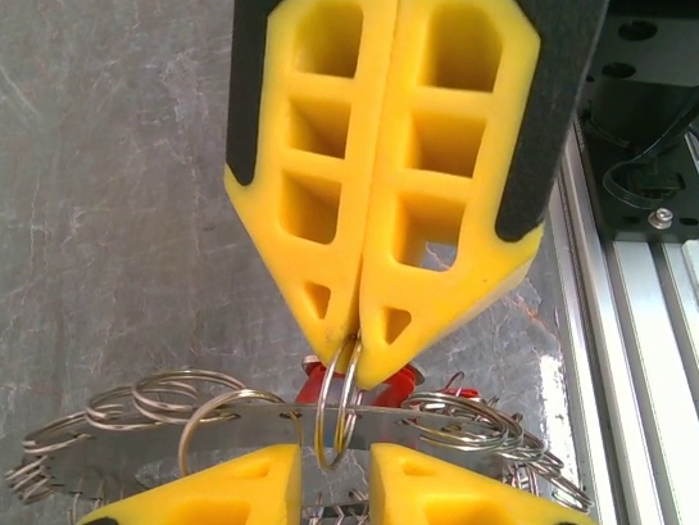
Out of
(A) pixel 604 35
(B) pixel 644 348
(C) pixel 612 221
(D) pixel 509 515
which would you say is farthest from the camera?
(C) pixel 612 221

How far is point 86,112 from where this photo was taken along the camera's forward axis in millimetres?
428

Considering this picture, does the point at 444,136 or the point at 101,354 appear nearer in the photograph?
the point at 444,136

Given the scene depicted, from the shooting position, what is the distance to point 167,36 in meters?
0.485

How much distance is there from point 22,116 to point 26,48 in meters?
0.106

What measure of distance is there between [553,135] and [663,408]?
269mm

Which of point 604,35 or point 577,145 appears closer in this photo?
point 604,35

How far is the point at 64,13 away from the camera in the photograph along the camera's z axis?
0.517 metres

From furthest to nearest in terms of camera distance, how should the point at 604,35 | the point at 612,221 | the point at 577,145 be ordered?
the point at 577,145, the point at 612,221, the point at 604,35

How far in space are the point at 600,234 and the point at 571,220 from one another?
0.81 inches

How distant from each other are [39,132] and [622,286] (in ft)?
1.503

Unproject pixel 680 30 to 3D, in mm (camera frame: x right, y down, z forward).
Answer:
(62, -43, 98)

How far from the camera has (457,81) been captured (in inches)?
3.09

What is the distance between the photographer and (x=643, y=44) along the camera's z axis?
4.07 inches

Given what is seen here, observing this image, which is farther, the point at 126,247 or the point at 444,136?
the point at 126,247

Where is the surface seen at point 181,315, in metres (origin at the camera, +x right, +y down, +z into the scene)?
(-0.107, 0.033, 0.314)

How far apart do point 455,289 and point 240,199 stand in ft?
0.123

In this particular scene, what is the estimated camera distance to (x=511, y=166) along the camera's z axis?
68 mm

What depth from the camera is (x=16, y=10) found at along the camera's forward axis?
1.718 ft

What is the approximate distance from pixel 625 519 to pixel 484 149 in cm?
25.6

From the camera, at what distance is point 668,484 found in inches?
9.95

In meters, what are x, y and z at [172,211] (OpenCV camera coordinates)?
(-0.129, -0.037, 0.362)

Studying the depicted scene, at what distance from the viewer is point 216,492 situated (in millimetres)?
71
